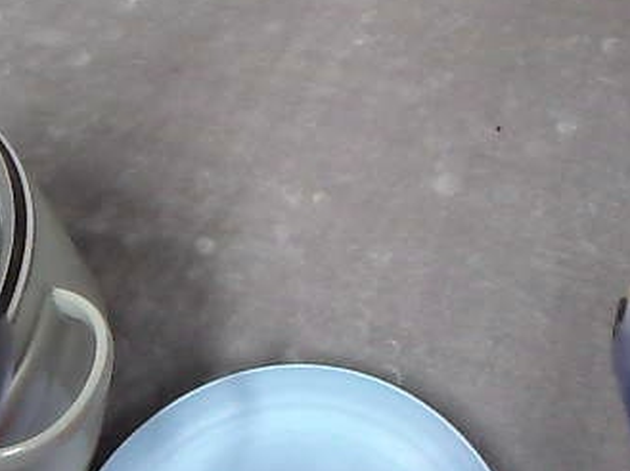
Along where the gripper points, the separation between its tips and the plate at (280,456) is 21.1 centimetres.
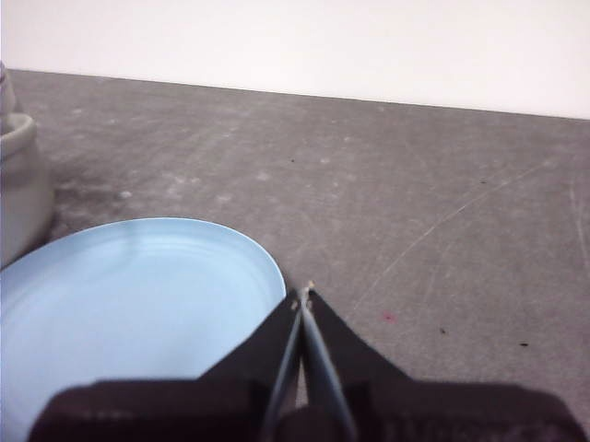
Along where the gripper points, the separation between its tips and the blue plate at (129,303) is 14.1 centimetres.
